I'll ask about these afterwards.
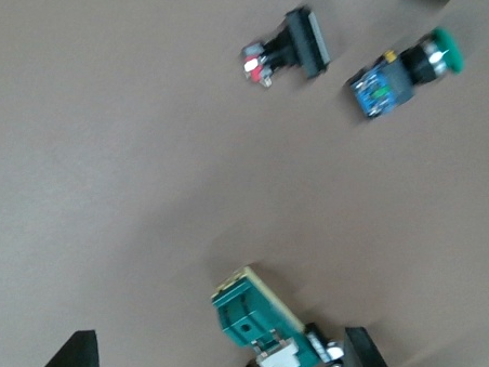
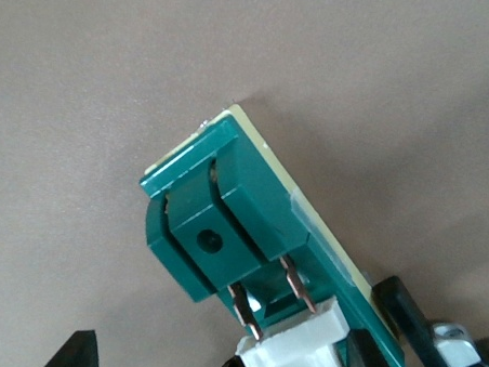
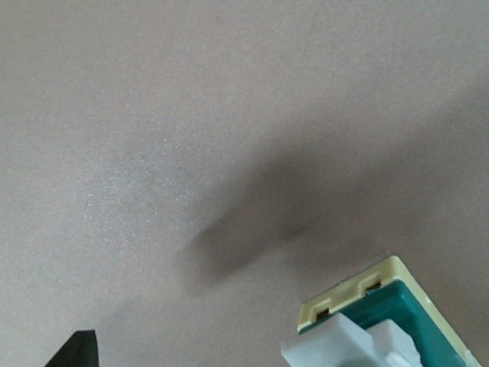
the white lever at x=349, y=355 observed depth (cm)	11.8
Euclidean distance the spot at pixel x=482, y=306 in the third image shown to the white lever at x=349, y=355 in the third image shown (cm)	6.5
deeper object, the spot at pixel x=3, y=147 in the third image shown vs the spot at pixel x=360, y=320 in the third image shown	spot at pixel x=3, y=147 in the third image shown
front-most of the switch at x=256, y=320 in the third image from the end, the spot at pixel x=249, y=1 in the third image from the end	spot at pixel x=249, y=1 in the third image from the end
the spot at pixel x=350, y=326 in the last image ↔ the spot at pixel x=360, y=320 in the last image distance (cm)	2.0
